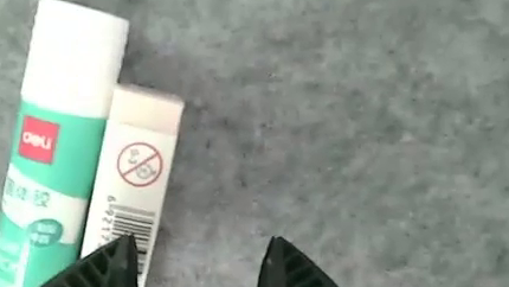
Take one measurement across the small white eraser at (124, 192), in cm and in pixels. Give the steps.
Actual span ≈ 1.7 cm
Edges: (95, 186), (163, 200)
Span in pixels = √((163 - 95)² + (200 - 186)²) = 69 px
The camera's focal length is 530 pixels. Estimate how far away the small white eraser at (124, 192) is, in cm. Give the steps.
Distance from the camera = focal length · actual span / span in pixels = 530 · 1.7 / 69 = 13.1 cm
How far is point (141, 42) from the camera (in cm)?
13.5
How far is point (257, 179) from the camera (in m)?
0.14
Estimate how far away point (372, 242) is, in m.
0.14
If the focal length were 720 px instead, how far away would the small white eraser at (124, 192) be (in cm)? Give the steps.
Distance from the camera = focal length · actual span / span in pixels = 720 · 1.7 / 69 = 17.7 cm
